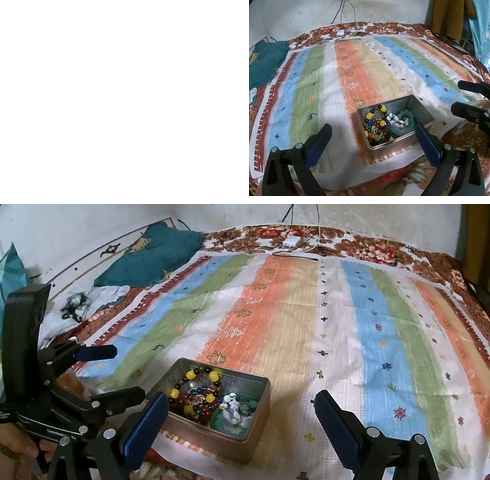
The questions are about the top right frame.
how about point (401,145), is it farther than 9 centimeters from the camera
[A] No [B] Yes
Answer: B
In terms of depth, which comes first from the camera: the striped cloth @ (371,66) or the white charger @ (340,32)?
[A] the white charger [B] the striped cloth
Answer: B
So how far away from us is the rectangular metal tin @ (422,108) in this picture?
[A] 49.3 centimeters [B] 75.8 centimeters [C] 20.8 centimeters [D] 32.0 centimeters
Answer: C
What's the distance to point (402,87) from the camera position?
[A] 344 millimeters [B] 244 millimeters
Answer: A
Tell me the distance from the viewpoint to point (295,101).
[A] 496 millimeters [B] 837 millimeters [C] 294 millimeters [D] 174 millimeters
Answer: C
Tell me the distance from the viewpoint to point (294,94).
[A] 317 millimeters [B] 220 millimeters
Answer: A
